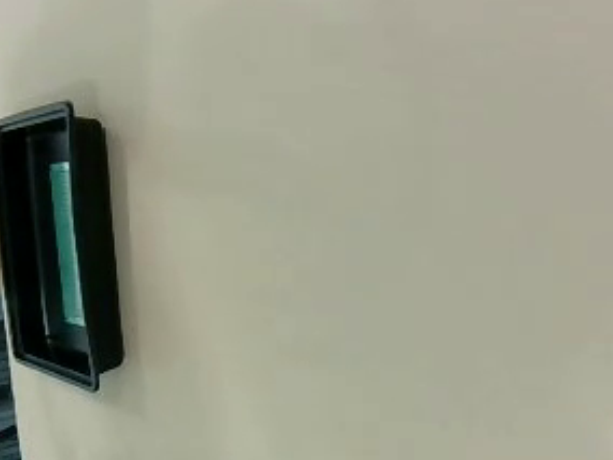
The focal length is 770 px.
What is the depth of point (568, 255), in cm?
26.6
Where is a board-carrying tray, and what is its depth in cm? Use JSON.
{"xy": [33, 245], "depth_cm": 58.2}
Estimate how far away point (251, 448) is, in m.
0.428
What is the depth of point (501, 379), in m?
0.298
